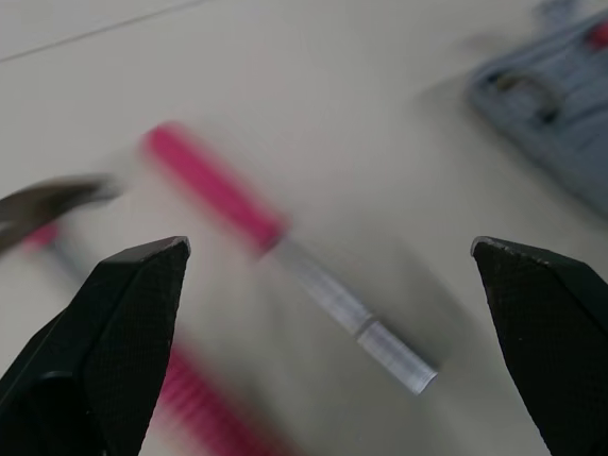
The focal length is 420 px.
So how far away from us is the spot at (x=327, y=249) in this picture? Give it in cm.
18.7cm.
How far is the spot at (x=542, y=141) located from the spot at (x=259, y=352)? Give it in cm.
18.5cm.
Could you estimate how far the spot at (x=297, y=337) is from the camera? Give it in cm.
16.6cm.
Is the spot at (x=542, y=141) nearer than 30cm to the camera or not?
Yes.
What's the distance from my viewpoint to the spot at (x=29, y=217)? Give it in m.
0.179m.
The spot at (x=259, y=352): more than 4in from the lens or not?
Yes.
